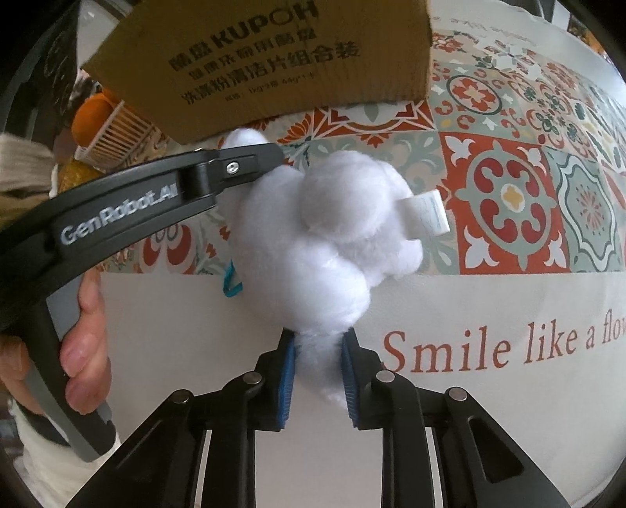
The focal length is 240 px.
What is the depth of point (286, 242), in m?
0.09
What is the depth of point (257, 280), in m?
0.10
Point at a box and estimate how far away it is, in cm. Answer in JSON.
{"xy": [186, 85], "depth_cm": 11.8}
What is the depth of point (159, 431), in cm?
5.0
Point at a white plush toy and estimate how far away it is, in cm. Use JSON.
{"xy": [313, 238], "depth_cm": 9.2}
